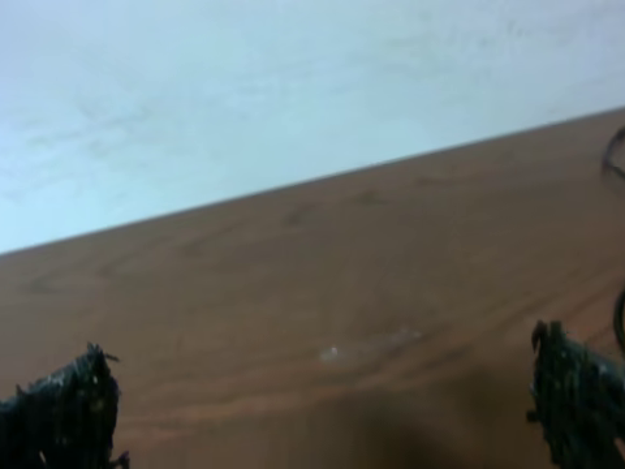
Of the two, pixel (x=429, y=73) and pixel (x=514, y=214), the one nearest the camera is pixel (x=514, y=214).
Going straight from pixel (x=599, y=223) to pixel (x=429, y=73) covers 0.27m.
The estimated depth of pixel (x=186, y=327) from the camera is 0.40m.
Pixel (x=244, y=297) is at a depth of 0.42m.
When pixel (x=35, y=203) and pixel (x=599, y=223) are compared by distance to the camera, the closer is pixel (x=599, y=223).
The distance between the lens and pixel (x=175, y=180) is 0.58m.
